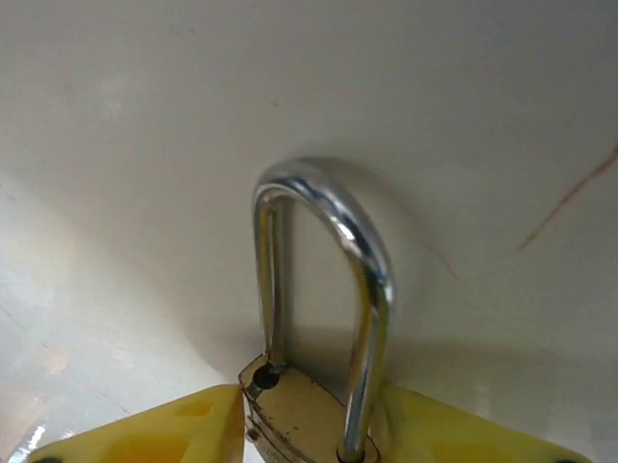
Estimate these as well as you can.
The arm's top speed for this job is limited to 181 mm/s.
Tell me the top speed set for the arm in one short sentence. The arm's top speed is 181 mm/s.
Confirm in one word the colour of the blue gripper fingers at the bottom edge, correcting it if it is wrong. Yellow
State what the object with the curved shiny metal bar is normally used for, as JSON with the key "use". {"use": "locking things shut"}
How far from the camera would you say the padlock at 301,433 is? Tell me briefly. 84 millimetres or so.
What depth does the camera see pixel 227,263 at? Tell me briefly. I'd say 79 millimetres.
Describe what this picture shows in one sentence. A padlock with a shiny metal shackle lies on a pale, scratched surface, with the yellow fingers of a gripper at the bottom edge.
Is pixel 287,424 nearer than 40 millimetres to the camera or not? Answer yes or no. No.
